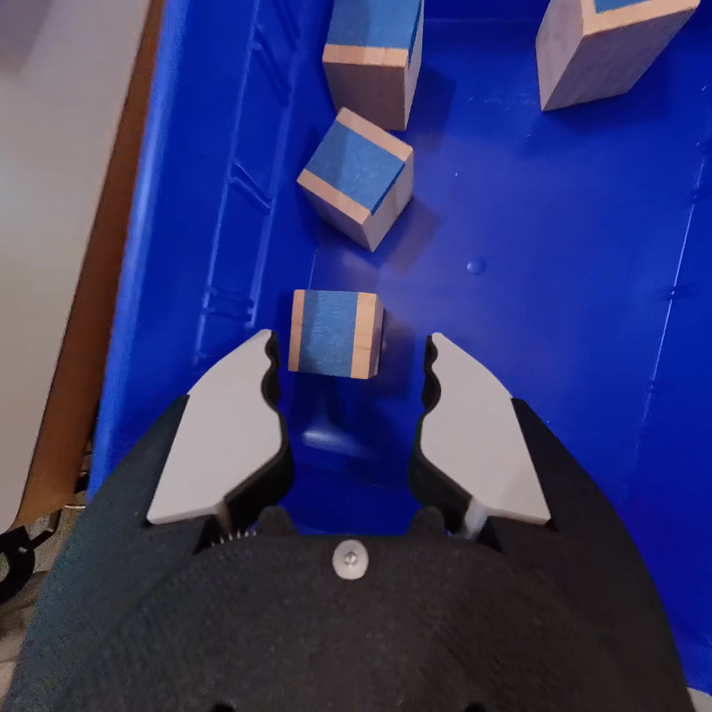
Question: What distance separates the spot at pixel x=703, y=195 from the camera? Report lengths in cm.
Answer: 13.9

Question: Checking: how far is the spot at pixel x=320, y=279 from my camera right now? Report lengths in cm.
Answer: 17.6

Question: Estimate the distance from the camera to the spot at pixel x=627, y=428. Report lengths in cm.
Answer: 14.9

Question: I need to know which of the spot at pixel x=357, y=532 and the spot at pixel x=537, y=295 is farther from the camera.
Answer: spot at pixel x=537, y=295

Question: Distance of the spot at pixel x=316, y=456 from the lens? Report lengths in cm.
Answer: 17.7

